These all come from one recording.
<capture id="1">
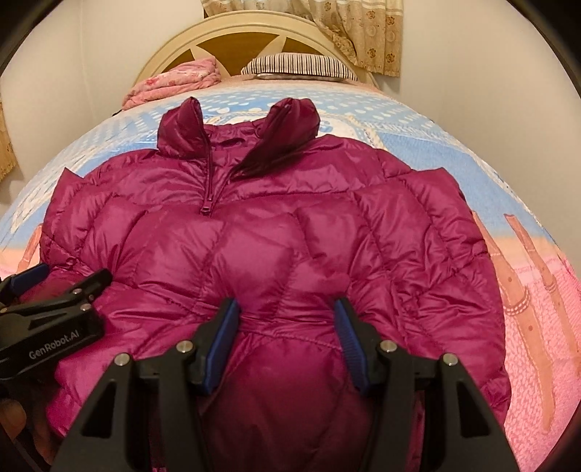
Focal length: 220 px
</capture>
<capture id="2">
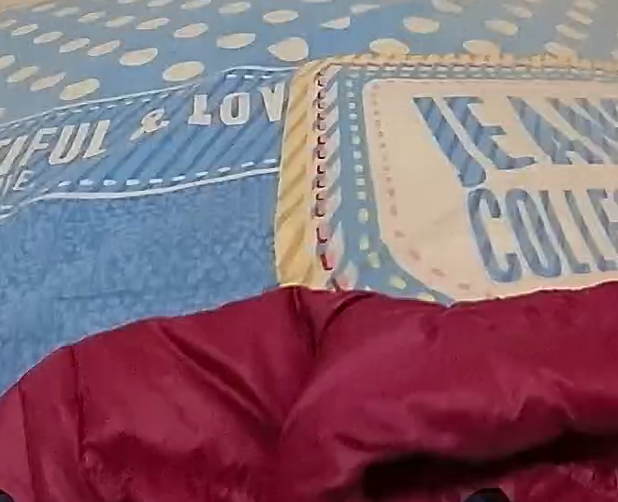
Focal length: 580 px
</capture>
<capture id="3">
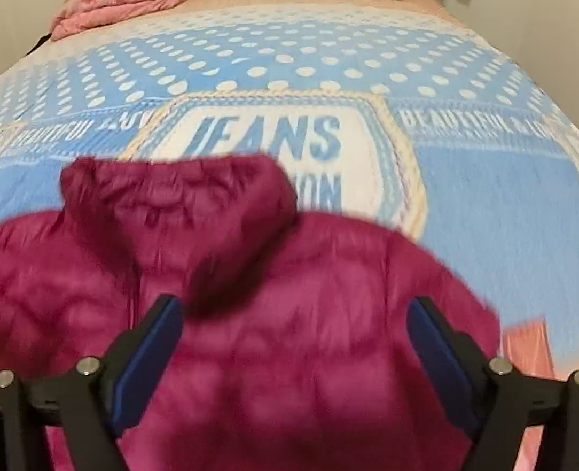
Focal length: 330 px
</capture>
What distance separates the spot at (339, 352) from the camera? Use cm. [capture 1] 9.4 cm.
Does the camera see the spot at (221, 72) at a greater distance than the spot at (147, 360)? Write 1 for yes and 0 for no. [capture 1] 1
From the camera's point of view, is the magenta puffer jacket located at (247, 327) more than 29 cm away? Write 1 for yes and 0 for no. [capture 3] 0
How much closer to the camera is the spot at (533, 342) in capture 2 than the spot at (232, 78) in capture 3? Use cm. 33.0 cm.
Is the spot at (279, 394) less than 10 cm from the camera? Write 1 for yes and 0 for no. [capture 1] 1
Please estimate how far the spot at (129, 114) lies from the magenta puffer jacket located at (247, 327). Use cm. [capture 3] 36.5 cm.
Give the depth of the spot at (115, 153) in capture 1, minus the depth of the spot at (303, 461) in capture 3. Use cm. 18.6 cm.
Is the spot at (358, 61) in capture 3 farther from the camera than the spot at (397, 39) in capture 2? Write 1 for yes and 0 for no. 1
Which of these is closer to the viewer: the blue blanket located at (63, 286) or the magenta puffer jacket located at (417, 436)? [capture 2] The magenta puffer jacket.
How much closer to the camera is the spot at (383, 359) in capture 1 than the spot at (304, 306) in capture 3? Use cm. 12.6 cm.
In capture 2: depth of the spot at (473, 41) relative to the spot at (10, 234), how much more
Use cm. 17.3 cm.
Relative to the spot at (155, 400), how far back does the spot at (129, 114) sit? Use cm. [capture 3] 23.7 cm.
